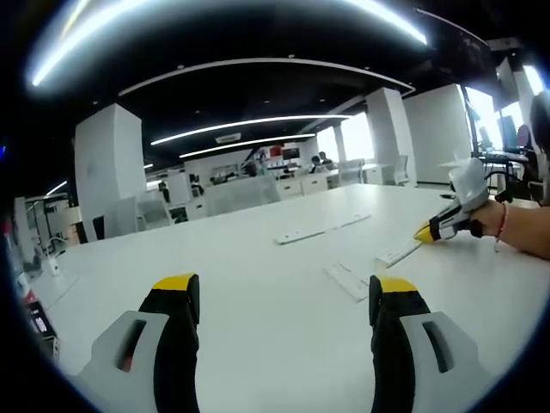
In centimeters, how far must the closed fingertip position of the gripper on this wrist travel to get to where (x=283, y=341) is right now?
11.2

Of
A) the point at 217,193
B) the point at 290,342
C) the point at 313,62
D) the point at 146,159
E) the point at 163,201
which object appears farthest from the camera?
the point at 146,159

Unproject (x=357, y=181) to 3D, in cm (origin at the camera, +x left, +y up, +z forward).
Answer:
(-127.9, 34.6, 286.2)

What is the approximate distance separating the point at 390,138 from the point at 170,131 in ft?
18.288

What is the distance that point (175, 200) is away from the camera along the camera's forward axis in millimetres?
2118

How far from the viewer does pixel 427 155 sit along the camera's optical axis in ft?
12.154

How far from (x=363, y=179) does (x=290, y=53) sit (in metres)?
2.400

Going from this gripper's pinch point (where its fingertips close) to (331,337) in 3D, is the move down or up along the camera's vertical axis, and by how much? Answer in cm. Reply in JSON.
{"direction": "down", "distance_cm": 9.7}

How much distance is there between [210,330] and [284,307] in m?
0.108

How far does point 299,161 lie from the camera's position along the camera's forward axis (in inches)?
215.97

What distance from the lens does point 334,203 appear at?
31.02 inches

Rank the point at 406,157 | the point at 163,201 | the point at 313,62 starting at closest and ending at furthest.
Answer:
the point at 163,201 → the point at 313,62 → the point at 406,157

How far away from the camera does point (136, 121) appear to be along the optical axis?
93.26 inches

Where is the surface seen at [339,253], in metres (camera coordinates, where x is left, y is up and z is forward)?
(-0.119, -0.106, 0.350)

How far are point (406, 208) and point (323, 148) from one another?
5241 mm

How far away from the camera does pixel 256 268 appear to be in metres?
0.348

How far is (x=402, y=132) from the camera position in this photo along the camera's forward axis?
3575mm

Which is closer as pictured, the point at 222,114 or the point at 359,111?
the point at 222,114

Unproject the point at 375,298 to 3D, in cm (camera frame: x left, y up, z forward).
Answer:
(-5.5, -5.7, 8.5)

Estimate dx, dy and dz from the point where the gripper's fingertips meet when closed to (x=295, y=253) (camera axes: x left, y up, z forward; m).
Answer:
(-0.033, -0.064, 0.268)

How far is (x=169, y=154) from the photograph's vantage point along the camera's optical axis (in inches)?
191.94

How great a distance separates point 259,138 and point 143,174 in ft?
11.489

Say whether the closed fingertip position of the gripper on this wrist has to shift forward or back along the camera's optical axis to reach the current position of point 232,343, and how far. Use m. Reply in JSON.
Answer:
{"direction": "forward", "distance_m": 0.036}

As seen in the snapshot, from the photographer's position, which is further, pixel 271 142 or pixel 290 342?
pixel 271 142

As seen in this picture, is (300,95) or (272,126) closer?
(300,95)

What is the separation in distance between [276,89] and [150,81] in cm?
248.6

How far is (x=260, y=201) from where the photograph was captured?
3.659 ft
